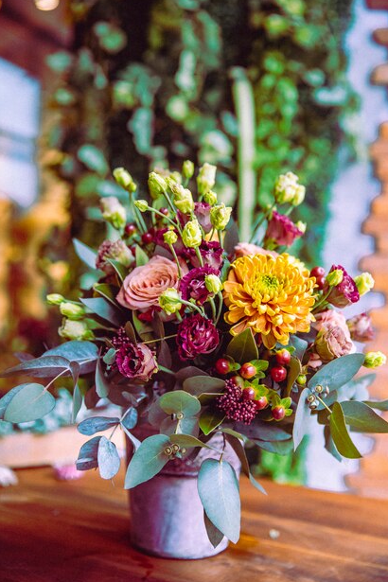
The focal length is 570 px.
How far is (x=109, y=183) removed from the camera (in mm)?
1889

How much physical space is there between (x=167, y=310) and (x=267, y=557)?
43 cm

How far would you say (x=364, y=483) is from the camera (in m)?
1.71

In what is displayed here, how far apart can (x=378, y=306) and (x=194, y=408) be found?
1.22m

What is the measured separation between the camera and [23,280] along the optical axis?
11.0 feet

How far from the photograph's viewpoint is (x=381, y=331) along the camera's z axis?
68.4 inches

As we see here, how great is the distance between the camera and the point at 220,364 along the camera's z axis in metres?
0.70

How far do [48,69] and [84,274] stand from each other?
2.13 m

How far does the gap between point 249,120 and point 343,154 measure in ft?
1.03

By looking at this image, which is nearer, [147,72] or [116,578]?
[116,578]

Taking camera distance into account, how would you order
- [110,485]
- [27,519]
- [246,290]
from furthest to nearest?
[110,485]
[27,519]
[246,290]

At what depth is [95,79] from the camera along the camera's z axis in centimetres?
195

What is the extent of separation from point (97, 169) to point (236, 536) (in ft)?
4.94

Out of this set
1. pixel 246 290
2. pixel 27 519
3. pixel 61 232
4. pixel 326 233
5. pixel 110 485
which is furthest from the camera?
pixel 61 232

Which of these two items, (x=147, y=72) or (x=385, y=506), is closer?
(x=385, y=506)

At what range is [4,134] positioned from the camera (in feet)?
11.0

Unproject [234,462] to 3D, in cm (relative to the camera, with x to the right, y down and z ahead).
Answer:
(6, 25, 82)

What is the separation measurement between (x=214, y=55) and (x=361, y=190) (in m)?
0.64

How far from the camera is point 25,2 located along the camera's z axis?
3.08 m

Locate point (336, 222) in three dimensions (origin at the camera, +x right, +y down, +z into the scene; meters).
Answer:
(0.44, -0.21, 1.76)

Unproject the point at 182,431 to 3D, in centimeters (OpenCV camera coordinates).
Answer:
(-1, 17, 69)

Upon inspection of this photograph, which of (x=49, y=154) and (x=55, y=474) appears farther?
(x=49, y=154)

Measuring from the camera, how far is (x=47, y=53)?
3457 mm
